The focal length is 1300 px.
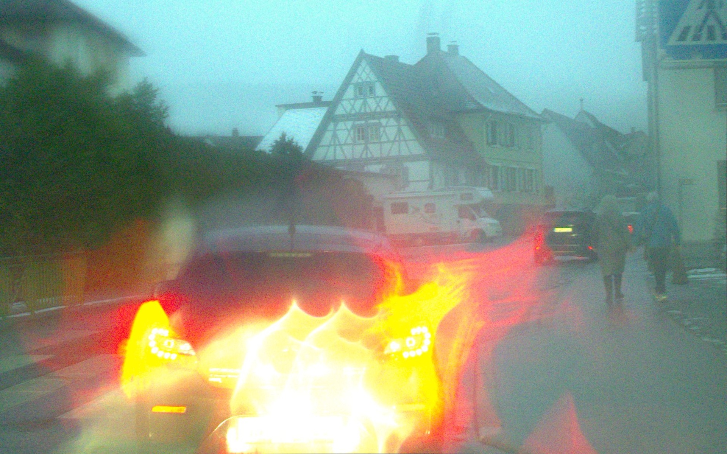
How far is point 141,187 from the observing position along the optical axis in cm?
2662

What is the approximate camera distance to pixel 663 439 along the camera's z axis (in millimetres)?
8522

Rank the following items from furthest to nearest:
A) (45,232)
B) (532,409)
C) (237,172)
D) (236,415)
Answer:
1. (237,172)
2. (45,232)
3. (532,409)
4. (236,415)

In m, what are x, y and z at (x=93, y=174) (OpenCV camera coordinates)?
(-5.27, -0.95, 25.59)

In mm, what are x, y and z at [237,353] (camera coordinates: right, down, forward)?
(-596, 629, 6265)

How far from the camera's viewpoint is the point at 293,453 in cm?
617

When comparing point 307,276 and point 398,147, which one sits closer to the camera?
point 307,276

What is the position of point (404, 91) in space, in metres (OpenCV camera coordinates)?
(2.46, -7.38, 73.45)

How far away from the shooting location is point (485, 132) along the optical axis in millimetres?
79119

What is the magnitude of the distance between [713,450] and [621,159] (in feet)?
6.80

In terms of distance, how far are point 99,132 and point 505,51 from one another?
18.4 meters

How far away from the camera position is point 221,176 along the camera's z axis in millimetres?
30950

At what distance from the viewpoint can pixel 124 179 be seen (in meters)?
26.1

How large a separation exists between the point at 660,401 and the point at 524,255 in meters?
28.9

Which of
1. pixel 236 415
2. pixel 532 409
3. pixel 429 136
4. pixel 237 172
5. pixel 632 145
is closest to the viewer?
pixel 236 415

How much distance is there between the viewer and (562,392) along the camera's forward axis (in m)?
11.1

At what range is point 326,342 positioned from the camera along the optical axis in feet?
20.6

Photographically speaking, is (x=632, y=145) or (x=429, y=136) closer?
(x=632, y=145)

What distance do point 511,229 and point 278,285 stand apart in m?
60.5

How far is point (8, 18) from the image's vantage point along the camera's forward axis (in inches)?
2054

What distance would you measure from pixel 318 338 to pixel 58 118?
2050cm

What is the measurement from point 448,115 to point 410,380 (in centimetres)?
6846

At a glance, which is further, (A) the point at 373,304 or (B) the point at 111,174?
(B) the point at 111,174
